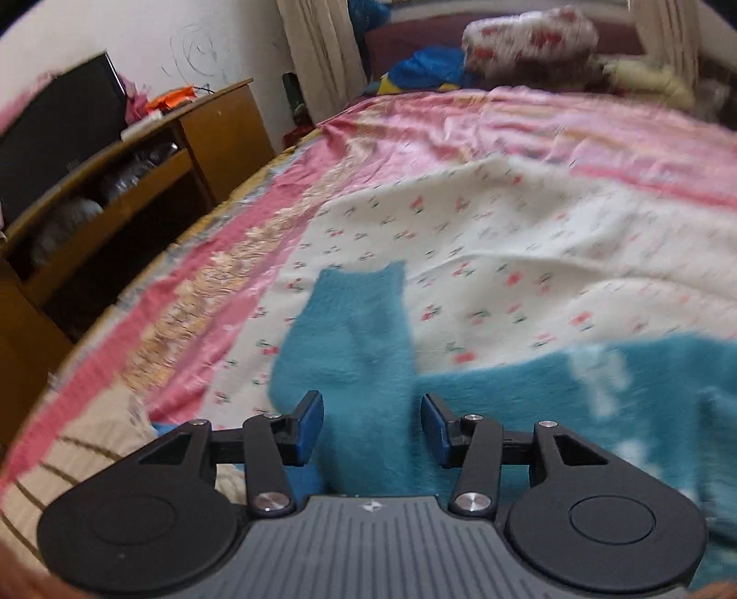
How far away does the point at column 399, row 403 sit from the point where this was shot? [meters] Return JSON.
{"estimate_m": 0.174}
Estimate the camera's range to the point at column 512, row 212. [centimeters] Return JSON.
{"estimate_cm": 29.7}
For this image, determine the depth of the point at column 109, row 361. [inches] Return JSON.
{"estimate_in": 12.8}
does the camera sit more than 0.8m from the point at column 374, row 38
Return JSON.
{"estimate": true}
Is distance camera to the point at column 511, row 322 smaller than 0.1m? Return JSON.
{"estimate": false}
